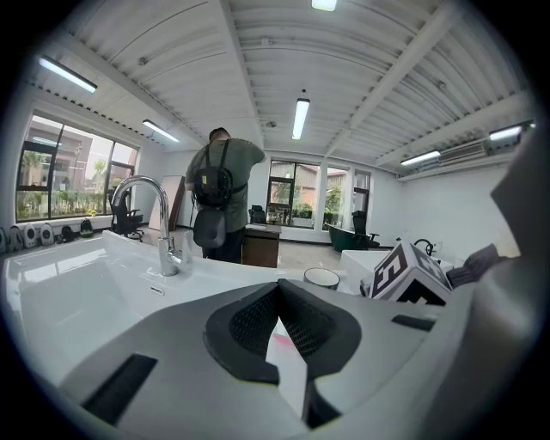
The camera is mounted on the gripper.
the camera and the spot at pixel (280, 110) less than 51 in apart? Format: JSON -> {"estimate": false}
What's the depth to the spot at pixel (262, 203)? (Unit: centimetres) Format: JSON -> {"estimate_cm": 372.7}
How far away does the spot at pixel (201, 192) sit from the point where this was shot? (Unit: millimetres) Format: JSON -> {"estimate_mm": 782}
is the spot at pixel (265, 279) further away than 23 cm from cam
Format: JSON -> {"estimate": true}
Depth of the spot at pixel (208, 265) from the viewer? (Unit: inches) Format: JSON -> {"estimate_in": 13.1}
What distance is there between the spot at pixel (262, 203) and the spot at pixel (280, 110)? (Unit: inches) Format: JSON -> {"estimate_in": 93.7}
